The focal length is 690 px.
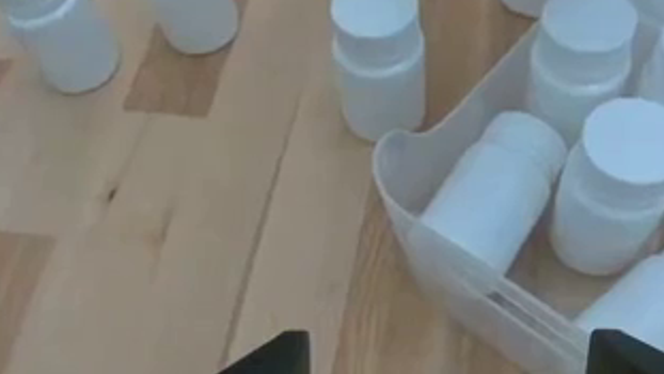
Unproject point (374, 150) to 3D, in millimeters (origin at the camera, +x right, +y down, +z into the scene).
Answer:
(21, -17, 329)

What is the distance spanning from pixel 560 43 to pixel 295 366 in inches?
8.08

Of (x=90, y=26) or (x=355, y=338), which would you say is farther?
(x=90, y=26)

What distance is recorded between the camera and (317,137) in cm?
33.9

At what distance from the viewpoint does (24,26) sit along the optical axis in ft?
1.101

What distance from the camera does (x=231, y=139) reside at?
0.345m

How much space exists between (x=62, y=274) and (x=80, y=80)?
105mm

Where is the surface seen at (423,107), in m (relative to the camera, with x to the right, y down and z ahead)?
(0.044, -0.037, 0.328)

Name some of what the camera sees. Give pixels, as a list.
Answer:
- clear basket (451, 242)

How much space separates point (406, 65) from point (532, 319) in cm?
12.2

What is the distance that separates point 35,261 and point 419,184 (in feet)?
0.585

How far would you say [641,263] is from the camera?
0.246 m

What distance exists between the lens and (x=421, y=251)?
0.250 meters

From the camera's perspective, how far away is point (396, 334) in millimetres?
282

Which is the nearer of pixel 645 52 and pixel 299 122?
pixel 645 52

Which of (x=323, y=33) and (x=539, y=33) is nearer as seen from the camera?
(x=539, y=33)

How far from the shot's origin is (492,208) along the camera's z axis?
26.0 centimetres

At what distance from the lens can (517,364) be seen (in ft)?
0.866
